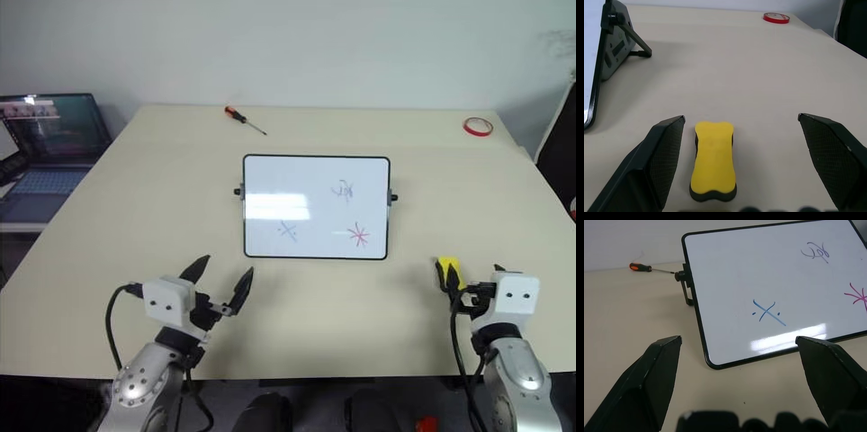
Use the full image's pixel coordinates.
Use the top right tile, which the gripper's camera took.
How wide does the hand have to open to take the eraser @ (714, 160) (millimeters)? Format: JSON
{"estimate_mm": 31}
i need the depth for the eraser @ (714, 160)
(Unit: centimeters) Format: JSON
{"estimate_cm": 14.4}
